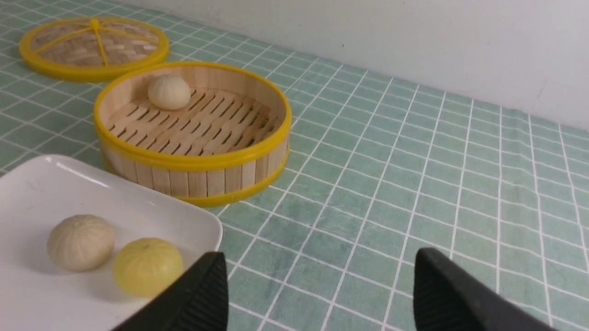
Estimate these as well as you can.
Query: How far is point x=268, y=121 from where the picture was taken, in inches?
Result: 21.4 inches from the camera.
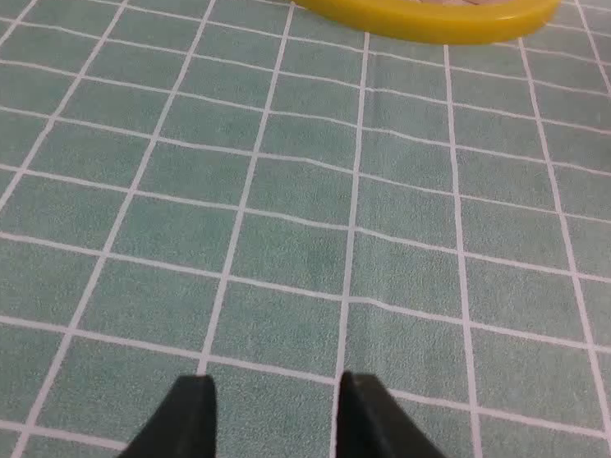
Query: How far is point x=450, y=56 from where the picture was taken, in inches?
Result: 18.0 inches from the camera.
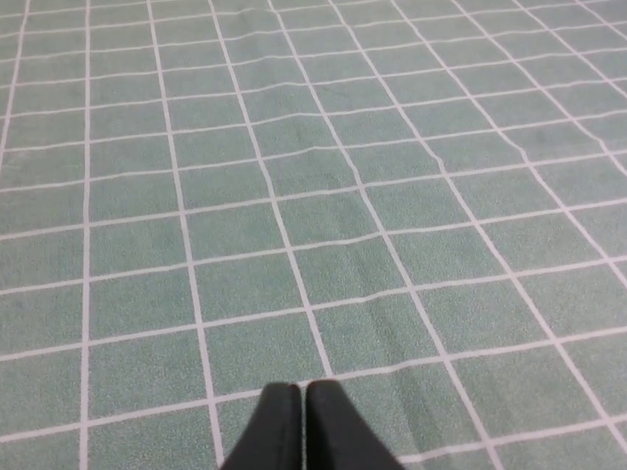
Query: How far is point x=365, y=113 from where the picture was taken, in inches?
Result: 16.5 inches from the camera.
